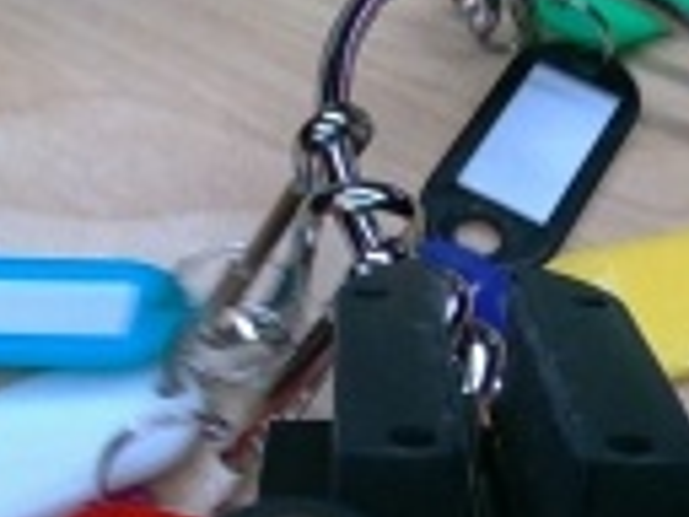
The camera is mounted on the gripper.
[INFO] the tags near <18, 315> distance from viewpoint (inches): 6
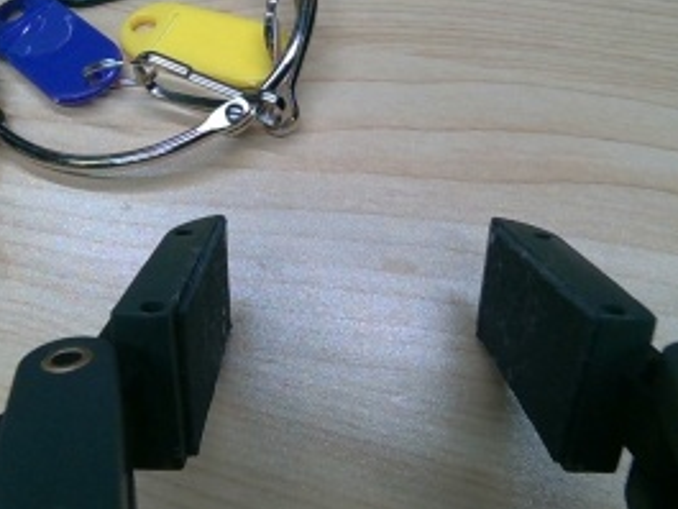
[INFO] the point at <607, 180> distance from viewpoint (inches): 5
